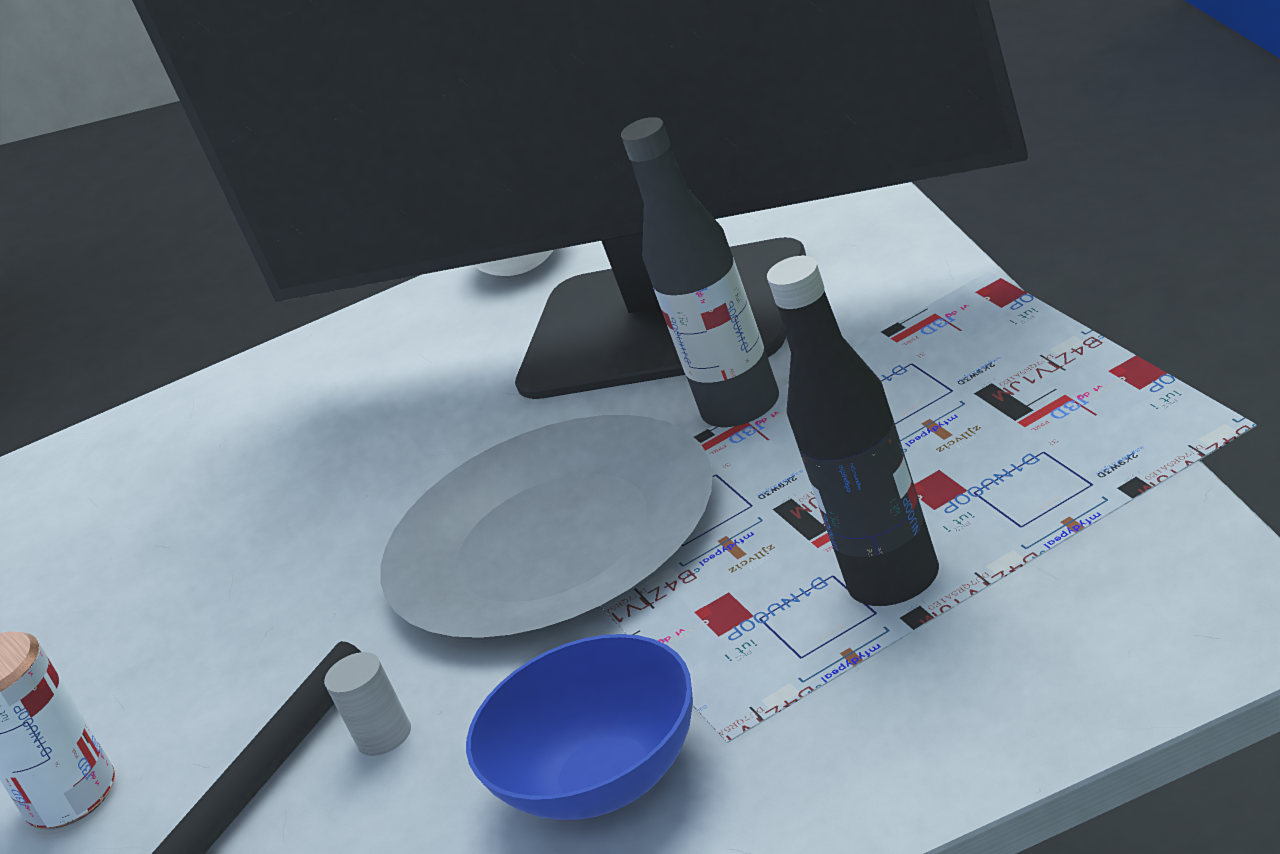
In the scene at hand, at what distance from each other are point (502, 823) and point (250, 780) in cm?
18.6

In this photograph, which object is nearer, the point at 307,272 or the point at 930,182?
the point at 307,272

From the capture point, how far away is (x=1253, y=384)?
2.72 meters

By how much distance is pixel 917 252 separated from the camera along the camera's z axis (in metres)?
1.75

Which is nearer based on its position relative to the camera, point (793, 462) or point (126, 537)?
point (793, 462)

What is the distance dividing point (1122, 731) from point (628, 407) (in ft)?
1.82

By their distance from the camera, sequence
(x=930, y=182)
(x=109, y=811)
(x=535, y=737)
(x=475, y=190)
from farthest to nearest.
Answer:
(x=930, y=182) > (x=475, y=190) > (x=109, y=811) > (x=535, y=737)

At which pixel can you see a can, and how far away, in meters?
[46, 740], 1.455 meters

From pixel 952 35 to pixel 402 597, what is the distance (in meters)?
0.55

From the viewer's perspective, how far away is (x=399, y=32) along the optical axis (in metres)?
1.67

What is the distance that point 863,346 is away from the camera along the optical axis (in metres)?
1.66

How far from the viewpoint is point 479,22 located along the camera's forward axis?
5.429ft

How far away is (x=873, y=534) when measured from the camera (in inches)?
54.07

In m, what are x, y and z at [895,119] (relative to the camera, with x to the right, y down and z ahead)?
(0.185, -0.223, 1.638)

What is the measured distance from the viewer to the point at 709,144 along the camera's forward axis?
1679 millimetres

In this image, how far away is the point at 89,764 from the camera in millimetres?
1484

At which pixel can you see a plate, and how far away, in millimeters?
(546, 526), 1591 millimeters

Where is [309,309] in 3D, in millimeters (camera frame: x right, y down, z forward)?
(-541, -193, 3705)

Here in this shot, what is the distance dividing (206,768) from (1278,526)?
1411mm
